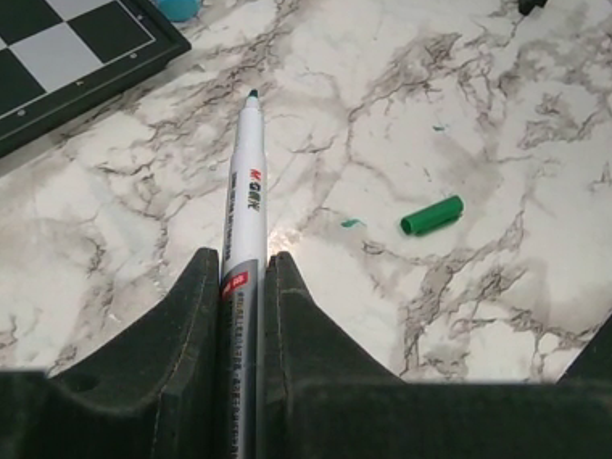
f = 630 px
### What distance separates point (55,337) from the camera? Use a full sentence.
From where the picture was taken, point (55,337) is about 29.1 centimeters away.

### Check if point (177,189) is closer to camera than point (458,168). Reply YES or NO.
YES

### Need depth of point (558,322) from the camera. Use a full sentence.
The camera depth at point (558,322) is 38.7 centimeters.

### Is point (329,99) more distant from the camera than 98 centimeters? Reply YES or NO.
NO

### i need the depth for point (298,121)
Use a full sentence.
Measured from the camera, point (298,121) is 38.8 centimeters away.

### Please tell me the depth of point (430,63) as seen from the camera. Use a full sentence.
Point (430,63) lies at roughly 44.8 centimeters from the camera.

